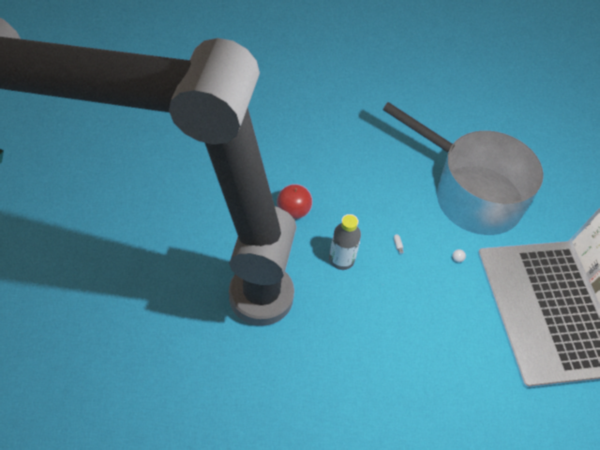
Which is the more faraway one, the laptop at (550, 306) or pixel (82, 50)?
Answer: the laptop at (550, 306)
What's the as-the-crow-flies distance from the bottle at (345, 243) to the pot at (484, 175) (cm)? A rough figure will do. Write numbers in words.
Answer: forty-four centimetres
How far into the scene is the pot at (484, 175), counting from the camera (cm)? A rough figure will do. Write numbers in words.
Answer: one hundred fifty-six centimetres
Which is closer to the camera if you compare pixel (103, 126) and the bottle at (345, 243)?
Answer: the bottle at (345, 243)
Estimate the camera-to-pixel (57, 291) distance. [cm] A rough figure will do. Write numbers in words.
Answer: one hundred thirty-two centimetres
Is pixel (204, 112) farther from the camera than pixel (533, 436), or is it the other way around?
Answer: pixel (533, 436)
